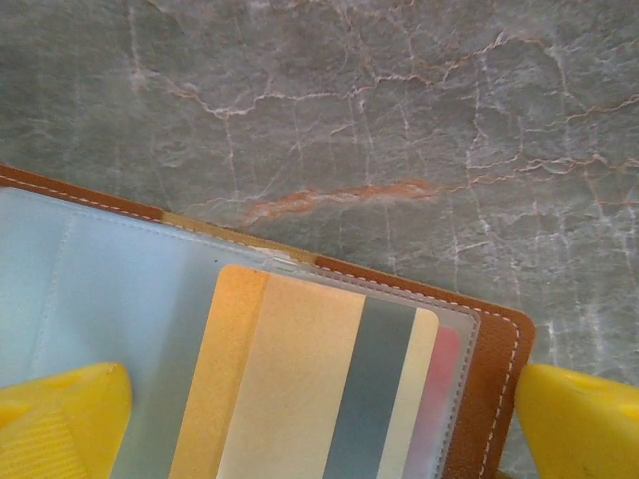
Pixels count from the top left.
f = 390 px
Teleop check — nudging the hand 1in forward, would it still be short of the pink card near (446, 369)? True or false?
False.
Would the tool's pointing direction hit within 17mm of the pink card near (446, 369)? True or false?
False.
